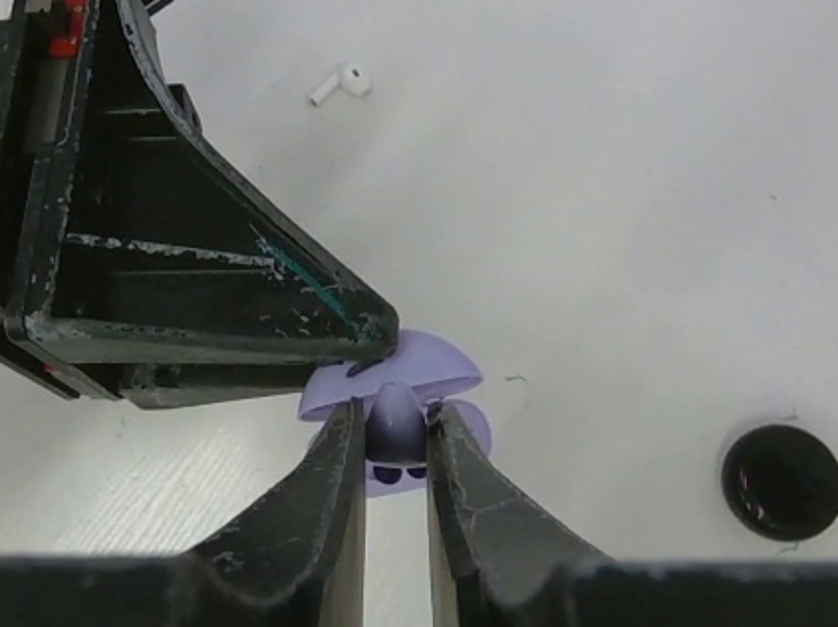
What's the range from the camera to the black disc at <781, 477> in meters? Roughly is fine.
0.32 metres
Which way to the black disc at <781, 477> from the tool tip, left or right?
right
